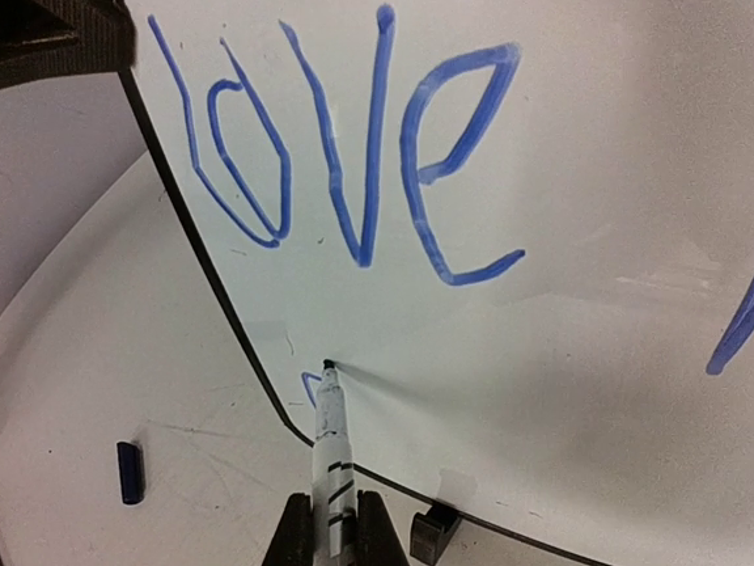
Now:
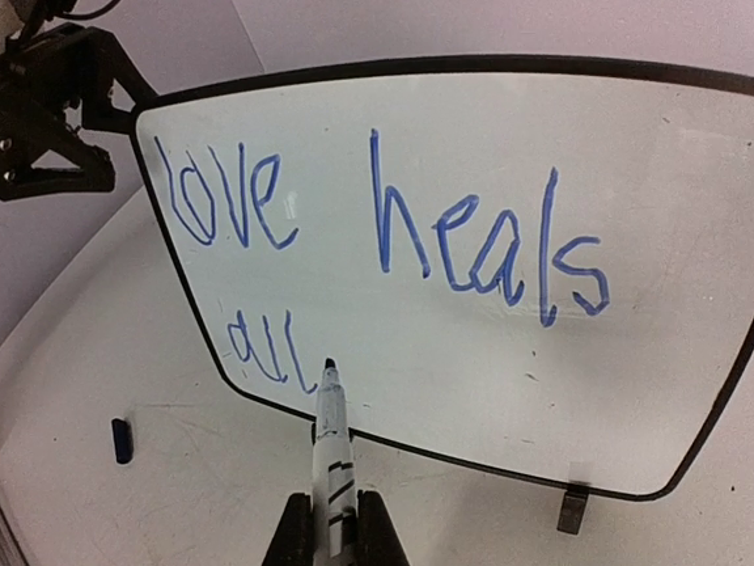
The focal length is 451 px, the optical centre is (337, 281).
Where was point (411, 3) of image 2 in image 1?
out of view
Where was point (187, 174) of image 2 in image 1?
[220, 96]
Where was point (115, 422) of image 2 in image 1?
[122, 446]
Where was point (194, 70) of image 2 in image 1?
hidden
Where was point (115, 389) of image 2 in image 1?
[124, 397]
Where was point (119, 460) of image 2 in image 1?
[126, 499]
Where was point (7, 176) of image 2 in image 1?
moved
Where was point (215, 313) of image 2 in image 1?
[267, 341]
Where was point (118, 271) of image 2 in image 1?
[134, 234]
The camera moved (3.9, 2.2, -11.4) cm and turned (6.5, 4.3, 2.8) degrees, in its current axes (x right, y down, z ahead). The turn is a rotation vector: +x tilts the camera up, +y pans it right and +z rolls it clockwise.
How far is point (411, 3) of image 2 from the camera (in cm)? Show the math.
Match in image 1: out of view, so can't triangulate
Depth by eye ≈ 52.1 cm
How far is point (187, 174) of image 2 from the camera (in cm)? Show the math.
Match in image 1: (220, 96)
Lens distortion: too large to triangulate
Depth by eye ≈ 21.5 cm
